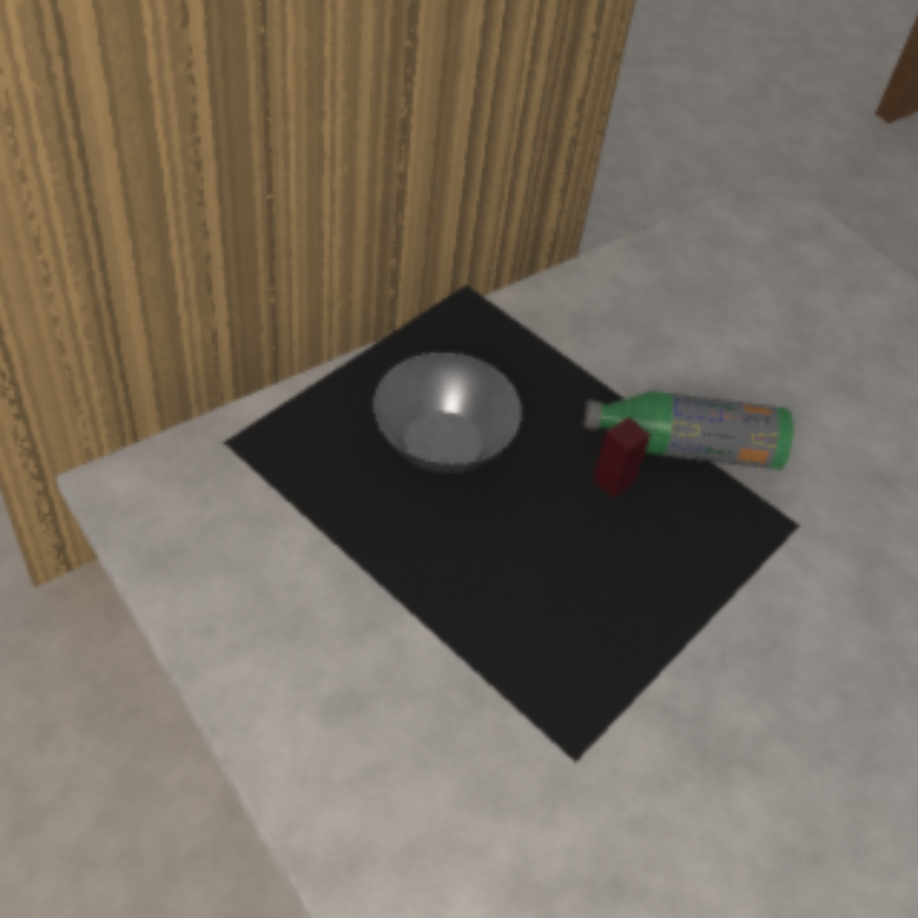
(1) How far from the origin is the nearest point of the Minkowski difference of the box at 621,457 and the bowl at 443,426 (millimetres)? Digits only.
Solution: 87
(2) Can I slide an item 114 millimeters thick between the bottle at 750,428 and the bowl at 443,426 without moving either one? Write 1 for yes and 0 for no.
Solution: 0
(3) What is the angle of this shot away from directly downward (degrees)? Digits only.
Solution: 39
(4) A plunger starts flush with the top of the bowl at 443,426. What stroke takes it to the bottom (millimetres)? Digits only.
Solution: 56
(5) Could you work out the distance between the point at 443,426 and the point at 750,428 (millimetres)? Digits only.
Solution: 322
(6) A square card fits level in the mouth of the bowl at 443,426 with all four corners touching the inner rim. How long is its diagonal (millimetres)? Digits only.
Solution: 149
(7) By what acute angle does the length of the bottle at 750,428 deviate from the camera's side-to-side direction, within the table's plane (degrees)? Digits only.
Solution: 5
